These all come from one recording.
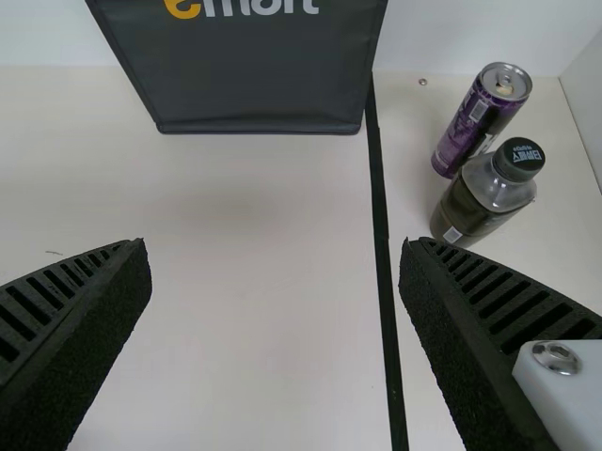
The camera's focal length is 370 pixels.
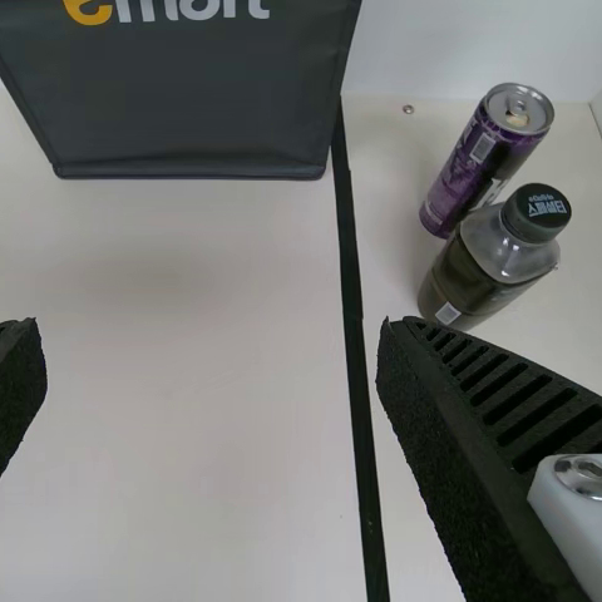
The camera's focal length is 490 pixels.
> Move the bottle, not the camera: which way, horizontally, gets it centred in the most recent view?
left
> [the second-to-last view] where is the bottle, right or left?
right
